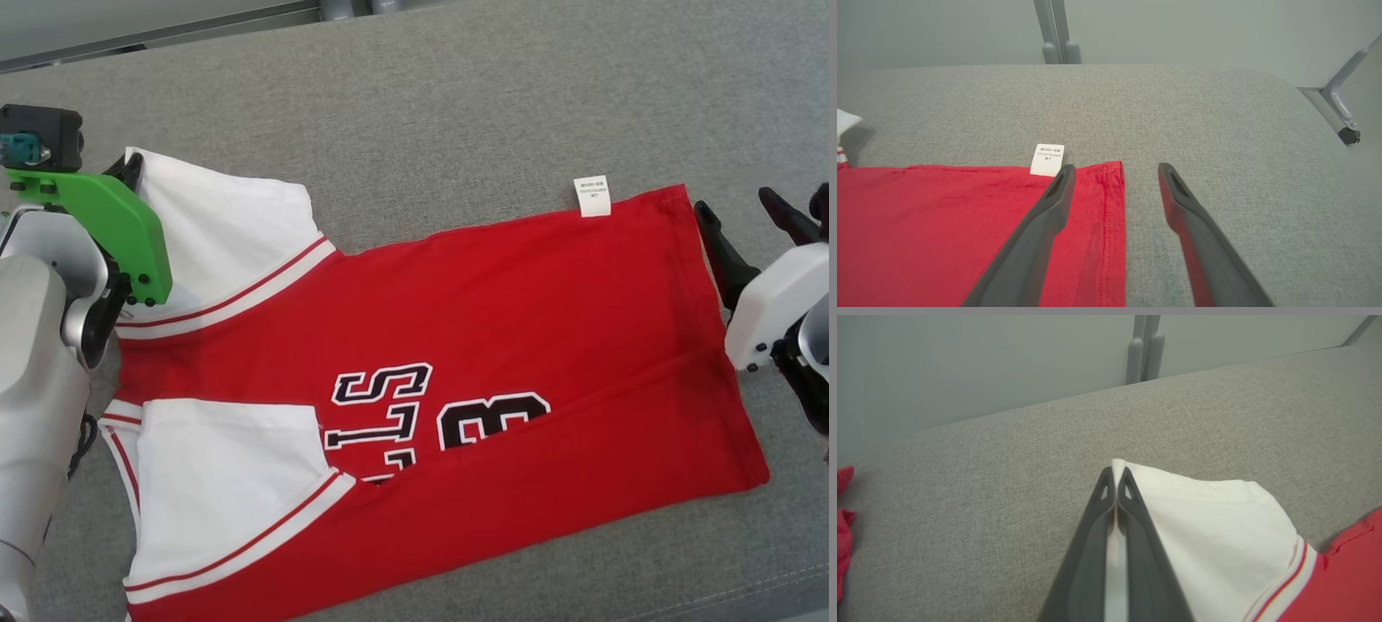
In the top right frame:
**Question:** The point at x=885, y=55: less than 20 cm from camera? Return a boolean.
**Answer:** False

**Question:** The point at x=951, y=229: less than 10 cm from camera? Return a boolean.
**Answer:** False

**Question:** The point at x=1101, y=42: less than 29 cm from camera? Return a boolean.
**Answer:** False

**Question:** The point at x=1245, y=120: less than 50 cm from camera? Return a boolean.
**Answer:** True

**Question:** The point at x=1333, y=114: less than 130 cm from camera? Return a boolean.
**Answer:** True

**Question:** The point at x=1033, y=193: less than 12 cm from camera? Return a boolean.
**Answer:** False

